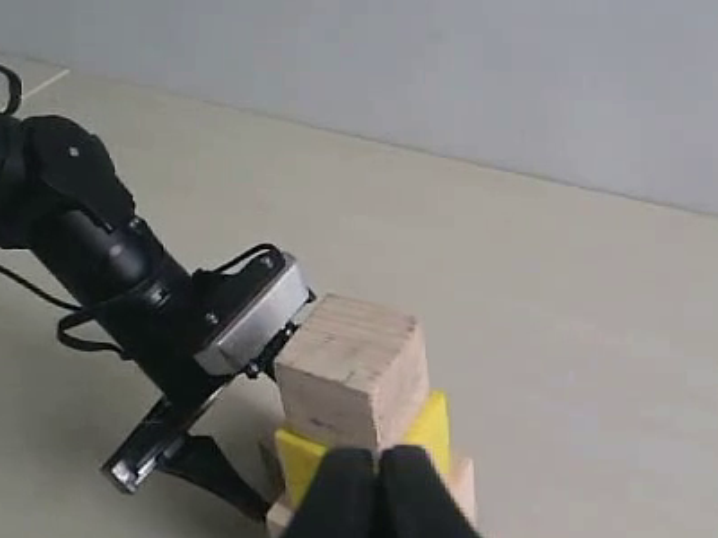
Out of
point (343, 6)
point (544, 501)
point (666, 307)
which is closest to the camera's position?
point (544, 501)

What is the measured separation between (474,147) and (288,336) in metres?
0.403

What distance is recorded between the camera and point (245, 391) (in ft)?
2.042

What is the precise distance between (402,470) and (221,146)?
790mm

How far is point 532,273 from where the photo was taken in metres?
0.690

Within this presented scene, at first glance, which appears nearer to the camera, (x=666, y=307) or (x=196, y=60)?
(x=666, y=307)

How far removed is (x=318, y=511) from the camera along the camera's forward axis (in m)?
0.097

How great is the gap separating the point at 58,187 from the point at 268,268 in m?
0.108

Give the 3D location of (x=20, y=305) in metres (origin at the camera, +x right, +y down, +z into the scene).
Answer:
(-0.271, 0.029, 0.714)

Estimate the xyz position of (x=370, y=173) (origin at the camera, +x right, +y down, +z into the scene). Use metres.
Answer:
(0.011, -0.089, 0.814)

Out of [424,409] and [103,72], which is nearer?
[424,409]

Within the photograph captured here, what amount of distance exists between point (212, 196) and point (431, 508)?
728 millimetres

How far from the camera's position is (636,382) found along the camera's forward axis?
1.960ft

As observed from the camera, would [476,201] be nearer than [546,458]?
No

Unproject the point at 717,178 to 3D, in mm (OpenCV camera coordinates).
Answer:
(279, -71, 690)

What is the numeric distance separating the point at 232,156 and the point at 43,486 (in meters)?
0.380

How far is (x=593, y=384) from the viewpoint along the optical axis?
0.601 metres

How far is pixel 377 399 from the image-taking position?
0.369 meters

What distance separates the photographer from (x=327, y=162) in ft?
2.732

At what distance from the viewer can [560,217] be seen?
738 millimetres

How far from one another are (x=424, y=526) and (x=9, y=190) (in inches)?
15.52

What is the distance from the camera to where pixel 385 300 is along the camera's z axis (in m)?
0.681

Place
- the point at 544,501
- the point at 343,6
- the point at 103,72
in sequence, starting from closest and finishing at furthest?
the point at 544,501 < the point at 343,6 < the point at 103,72
